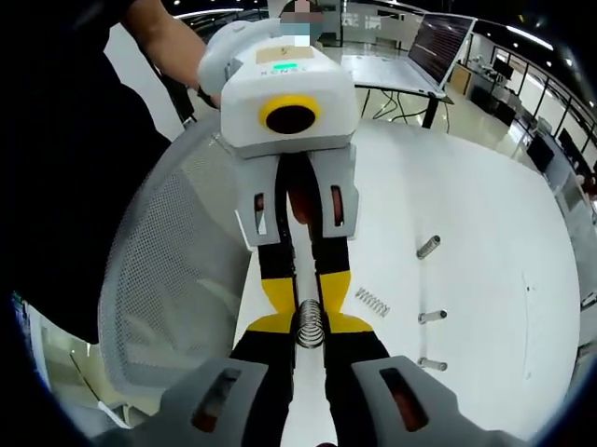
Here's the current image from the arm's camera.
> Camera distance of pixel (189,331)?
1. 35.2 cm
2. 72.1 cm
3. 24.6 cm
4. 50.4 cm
3.
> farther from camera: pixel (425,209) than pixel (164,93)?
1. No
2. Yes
1.
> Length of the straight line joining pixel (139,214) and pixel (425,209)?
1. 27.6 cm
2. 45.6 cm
2.
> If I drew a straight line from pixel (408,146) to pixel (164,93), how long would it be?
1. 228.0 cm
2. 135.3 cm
1.
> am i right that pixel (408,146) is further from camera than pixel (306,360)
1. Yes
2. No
1.
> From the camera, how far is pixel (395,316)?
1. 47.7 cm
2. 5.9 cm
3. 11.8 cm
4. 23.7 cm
4.
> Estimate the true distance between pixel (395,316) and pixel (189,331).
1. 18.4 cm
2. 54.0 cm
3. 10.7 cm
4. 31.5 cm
4.
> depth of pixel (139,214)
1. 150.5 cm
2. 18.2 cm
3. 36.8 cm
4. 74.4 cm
2.
